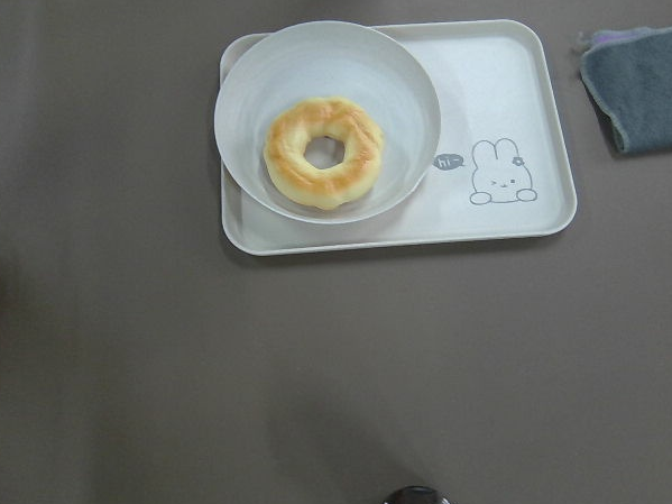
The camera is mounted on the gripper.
Looking through the camera, the spot at (531, 157) is about 45.0 cm away.
Looking through the camera, the spot at (519, 440) is about 38.2 cm away.
Looking through the camera, the spot at (238, 432) is about 38.6 cm away.
Looking through the camera, the spot at (70, 55) is about 48.5 cm away.
Looking through the camera, the spot at (210, 61) is about 47.9 cm away.
Looking through the camera, the spot at (347, 376) is about 39.8 cm away.
The segment joining the spot at (347, 376) and the spot at (531, 157) has a length of 24.4 cm.
